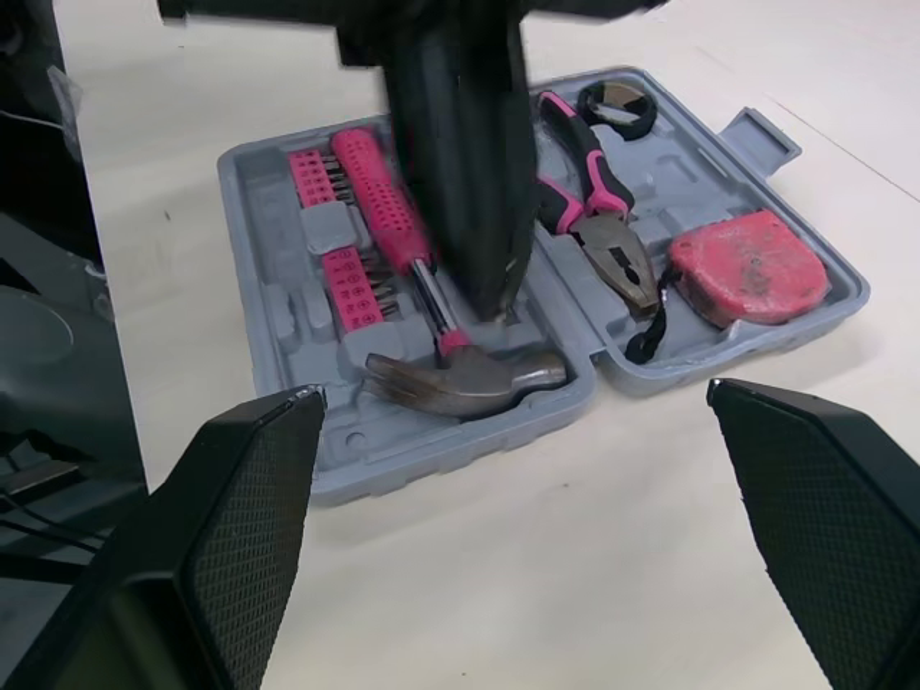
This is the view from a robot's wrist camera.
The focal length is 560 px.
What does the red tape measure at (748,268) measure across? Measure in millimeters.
I'd put it at 61 mm.

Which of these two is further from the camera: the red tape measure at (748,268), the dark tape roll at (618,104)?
The farther one is the dark tape roll.

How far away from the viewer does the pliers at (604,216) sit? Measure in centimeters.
The depth is 26.7 cm.

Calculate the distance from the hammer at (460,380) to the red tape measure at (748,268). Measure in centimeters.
About 13.5 cm, straight-line.

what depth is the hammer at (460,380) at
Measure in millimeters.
Close to 210 mm.

